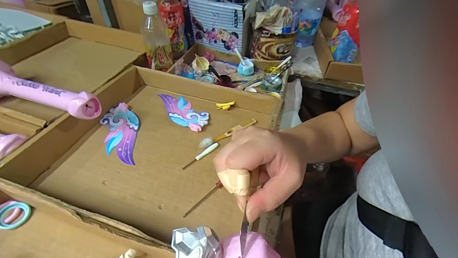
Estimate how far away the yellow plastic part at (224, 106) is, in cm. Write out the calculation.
Edges: (216, 105), (235, 102)
Physical size across the view ~ 4.5 cm
Size in pixels = sqrt((235 - 216)**2 + (105 - 102)**2) = 19 px
Focal length ~ 210 px
Depth = focal length * physical size / size in pixels = 210 * 4.5 / 19 = 49.7 cm
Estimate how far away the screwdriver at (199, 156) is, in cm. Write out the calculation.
Edges: (182, 169), (218, 143)
Physical size across the view ~ 8.4 cm
Size in pixels = sqrt((218 - 182)**2 + (169 - 143)**2) = 44 px
Depth = focal length * physical size / size in pixels = 210 * 8.4 / 44 = 40.1 cm
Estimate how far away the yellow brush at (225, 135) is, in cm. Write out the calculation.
Edges: (199, 146), (256, 120)
Physical size across the view ~ 13.2 cm
Size in pixels = sqrt((256 - 199)**2 + (146 - 120)**2) = 63 px
Depth = focal length * physical size / size in pixels = 210 * 13.2 / 63 = 44.0 cm
